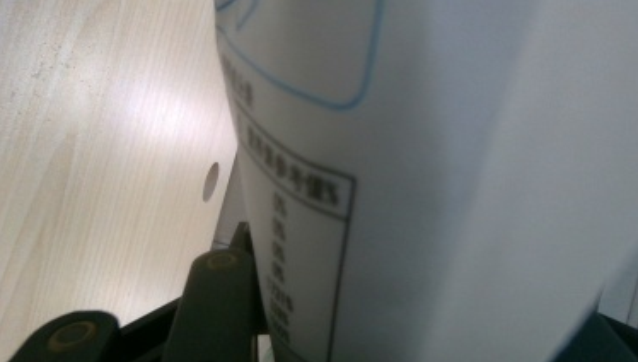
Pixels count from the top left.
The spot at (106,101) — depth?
19.6 cm
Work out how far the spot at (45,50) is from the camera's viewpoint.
14.8 cm
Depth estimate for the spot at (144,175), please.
25.4 cm
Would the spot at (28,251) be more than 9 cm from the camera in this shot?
Yes
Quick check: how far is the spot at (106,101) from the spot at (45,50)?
4.9 cm
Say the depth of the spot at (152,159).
26.2 cm
